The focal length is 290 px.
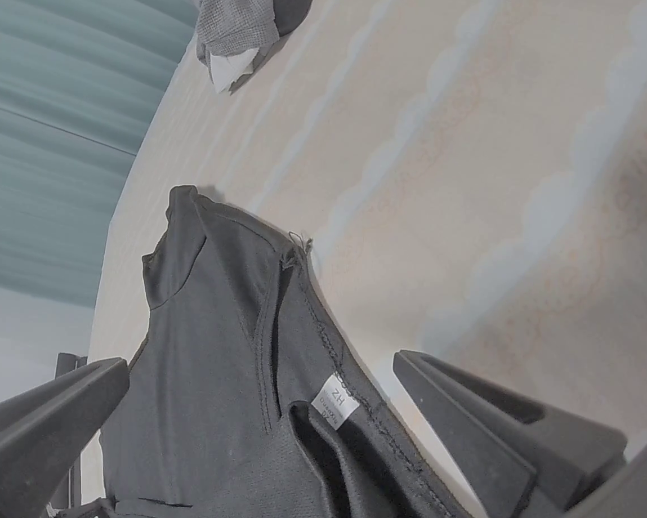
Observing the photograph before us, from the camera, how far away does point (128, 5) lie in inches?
32.72

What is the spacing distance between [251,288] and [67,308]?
258.9 centimetres

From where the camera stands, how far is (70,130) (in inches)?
43.77

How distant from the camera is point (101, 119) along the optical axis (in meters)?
1.16

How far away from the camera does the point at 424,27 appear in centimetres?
13.2

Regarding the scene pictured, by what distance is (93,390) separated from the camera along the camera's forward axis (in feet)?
0.20

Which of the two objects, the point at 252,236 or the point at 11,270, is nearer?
the point at 252,236

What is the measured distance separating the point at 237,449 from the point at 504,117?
0.727 ft

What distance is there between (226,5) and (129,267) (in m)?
0.56

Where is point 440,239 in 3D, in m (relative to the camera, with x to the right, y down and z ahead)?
(0.047, -0.007, 0.118)

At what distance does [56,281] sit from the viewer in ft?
5.86

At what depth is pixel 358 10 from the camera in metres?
0.17

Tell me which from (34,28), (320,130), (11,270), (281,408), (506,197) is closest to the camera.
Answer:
(506,197)

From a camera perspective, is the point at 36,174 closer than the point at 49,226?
Yes

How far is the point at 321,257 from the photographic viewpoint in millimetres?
163

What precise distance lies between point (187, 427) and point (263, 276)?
154 mm

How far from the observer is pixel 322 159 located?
17.7 cm

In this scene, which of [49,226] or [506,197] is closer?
[506,197]

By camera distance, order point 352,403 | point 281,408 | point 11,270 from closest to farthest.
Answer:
point 352,403 < point 281,408 < point 11,270

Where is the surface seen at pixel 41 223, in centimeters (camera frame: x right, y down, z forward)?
(-192.6, -18.5, 142.0)

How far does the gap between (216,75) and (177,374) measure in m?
0.34

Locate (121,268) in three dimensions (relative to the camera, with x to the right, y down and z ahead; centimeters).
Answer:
(-51.8, 3.9, 64.9)

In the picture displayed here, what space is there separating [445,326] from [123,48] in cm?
166.3
